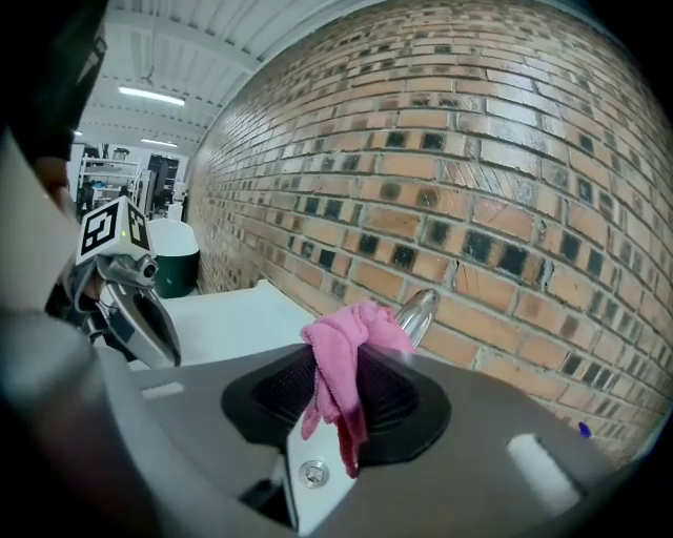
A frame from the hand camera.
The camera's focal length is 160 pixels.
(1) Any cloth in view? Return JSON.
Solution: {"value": true}
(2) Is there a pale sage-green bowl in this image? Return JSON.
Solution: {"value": false}
